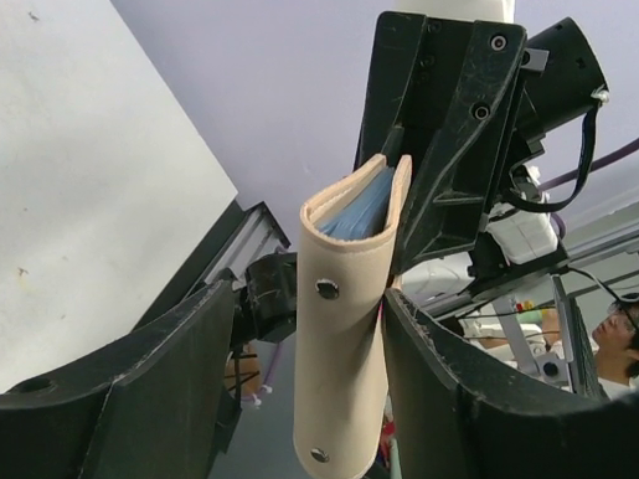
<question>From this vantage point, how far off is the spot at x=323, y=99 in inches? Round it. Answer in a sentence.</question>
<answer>By my estimate, the spot at x=323, y=99 is 30 inches from the camera.</answer>
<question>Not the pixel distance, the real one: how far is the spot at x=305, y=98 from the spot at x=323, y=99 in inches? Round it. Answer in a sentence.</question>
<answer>The distance separating the spot at x=305, y=98 and the spot at x=323, y=99 is roughly 1 inch.</answer>
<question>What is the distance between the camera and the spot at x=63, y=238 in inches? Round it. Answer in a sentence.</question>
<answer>Seen from the camera, the spot at x=63, y=238 lies at a depth of 18 inches.</answer>
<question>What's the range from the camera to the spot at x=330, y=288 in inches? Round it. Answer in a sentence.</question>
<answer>From the lens, the spot at x=330, y=288 is about 5 inches away.</answer>
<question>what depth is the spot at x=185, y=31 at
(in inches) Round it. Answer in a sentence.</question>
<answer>Measured from the camera, the spot at x=185, y=31 is 29 inches away.</answer>
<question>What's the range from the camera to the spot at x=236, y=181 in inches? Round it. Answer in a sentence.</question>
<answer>The spot at x=236, y=181 lies at roughly 33 inches from the camera.</answer>
